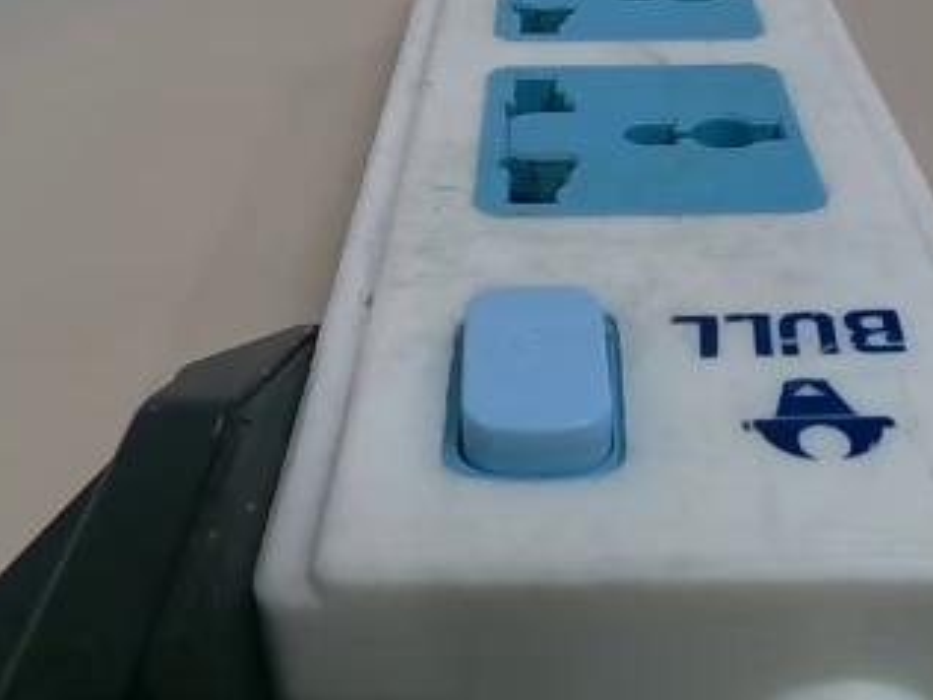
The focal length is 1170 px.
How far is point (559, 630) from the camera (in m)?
0.07
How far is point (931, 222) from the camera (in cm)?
10.5
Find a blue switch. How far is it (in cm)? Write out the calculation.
Position in the image: (532, 382)
Opposite edges: (450, 383), (621, 383)
Size in pixels = 621 - 450 = 171 px
Physical size ~ 1.2 cm
Distance from the camera = focal length * physical size / size in pixels = 1170 * 1.2 / 171 = 8.2 cm
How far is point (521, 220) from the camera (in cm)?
10.6
